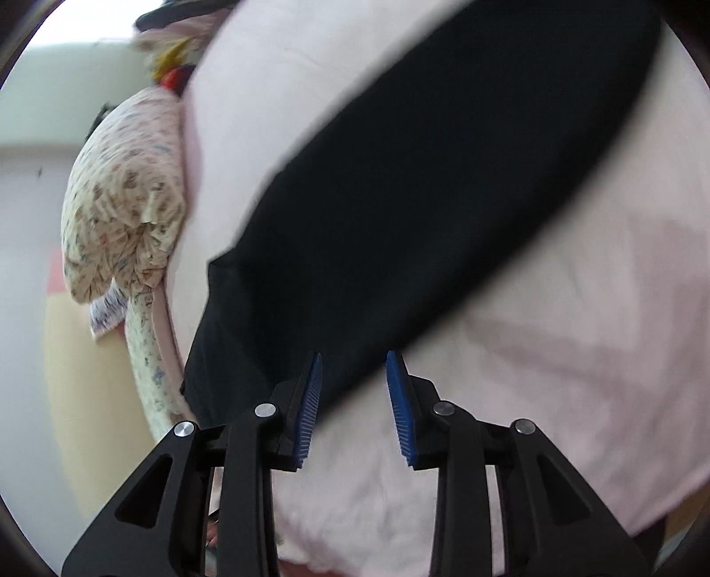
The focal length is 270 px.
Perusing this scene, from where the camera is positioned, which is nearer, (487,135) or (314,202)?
(487,135)

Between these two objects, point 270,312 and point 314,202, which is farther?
point 270,312

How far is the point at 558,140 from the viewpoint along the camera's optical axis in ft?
0.344

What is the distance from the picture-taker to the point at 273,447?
0.063m

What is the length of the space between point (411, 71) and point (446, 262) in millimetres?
155

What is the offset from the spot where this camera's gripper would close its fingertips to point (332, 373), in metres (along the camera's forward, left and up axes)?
(0.096, 0.020, -0.036)

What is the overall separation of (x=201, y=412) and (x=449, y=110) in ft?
1.920

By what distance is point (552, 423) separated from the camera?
118 millimetres

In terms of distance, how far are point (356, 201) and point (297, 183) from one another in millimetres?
75

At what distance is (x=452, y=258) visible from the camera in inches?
6.14

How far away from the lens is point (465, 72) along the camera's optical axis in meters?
0.136

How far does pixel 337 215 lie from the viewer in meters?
0.215

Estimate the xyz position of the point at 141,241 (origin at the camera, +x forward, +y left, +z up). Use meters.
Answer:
(0.555, 0.564, 0.125)

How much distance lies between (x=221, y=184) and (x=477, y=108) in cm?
41.2

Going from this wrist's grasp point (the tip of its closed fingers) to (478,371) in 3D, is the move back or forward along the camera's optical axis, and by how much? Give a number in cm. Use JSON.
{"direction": "forward", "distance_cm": 2.4}

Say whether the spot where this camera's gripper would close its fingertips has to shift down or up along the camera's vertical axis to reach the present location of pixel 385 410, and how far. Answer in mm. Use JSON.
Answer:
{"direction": "down", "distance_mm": 59}

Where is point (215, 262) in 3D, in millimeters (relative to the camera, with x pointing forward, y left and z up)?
(343, 192, 37)

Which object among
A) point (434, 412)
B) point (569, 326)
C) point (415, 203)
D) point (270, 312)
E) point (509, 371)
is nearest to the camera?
point (434, 412)

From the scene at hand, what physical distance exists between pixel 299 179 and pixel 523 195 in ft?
0.631

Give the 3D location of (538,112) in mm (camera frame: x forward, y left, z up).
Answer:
(110, -110, 106)

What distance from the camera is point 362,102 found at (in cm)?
19.5

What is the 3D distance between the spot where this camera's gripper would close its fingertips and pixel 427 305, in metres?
0.066

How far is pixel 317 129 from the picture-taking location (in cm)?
24.1

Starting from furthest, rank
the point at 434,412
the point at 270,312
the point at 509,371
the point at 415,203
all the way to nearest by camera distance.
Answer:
the point at 270,312, the point at 415,203, the point at 509,371, the point at 434,412

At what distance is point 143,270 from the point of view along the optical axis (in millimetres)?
595

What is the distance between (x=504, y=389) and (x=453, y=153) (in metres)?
0.151

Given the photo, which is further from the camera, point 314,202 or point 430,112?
point 314,202
